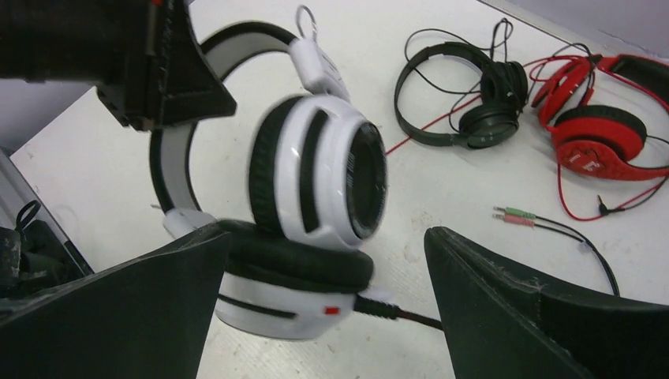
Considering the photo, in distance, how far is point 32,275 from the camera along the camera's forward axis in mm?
418

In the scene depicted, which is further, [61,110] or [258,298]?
[61,110]

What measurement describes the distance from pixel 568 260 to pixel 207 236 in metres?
0.427

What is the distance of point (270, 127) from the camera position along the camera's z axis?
0.172m

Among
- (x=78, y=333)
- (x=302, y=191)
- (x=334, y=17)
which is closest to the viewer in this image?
(x=78, y=333)

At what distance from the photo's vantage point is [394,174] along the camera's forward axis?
467 millimetres

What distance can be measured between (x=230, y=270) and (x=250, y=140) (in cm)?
37.4

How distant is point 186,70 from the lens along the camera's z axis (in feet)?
0.764

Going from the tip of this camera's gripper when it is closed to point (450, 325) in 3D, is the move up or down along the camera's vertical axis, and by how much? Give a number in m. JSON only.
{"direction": "down", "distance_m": 0.030}

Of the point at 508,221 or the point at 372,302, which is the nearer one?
the point at 372,302

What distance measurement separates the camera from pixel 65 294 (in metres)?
0.068

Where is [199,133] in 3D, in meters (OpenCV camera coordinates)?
(-0.207, -0.086, 0.533)

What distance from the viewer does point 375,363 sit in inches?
15.21

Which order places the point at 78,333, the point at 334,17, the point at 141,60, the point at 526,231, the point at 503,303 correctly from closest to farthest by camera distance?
the point at 78,333
the point at 503,303
the point at 141,60
the point at 526,231
the point at 334,17

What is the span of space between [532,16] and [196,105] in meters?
0.541

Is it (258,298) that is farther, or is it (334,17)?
(334,17)

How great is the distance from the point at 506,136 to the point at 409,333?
272 mm

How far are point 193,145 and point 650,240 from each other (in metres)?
0.611

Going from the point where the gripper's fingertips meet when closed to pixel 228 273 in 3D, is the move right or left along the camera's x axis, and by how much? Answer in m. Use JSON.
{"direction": "left", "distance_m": 0.047}

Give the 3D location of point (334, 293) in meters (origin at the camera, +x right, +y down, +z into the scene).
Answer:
(0.001, 0.053, 0.175)

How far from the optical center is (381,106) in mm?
506

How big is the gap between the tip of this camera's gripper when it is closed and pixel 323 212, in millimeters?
20

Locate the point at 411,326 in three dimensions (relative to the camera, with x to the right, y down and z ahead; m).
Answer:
(0.092, 0.159, 0.395)

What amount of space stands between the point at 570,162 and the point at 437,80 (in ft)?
0.688

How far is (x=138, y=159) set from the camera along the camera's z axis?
1.744 feet

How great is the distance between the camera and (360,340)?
0.397 metres

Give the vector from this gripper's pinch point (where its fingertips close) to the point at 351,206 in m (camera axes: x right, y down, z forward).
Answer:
(0.013, -0.009, 0.025)
